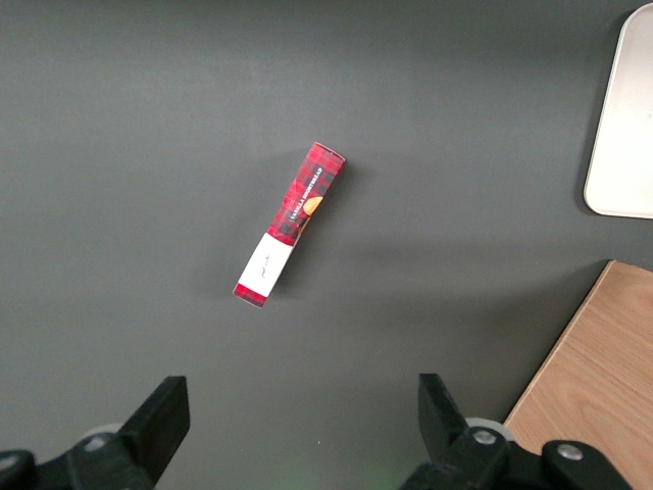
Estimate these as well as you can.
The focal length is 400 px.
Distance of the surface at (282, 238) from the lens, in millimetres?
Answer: 480
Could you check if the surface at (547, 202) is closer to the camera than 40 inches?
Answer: Yep
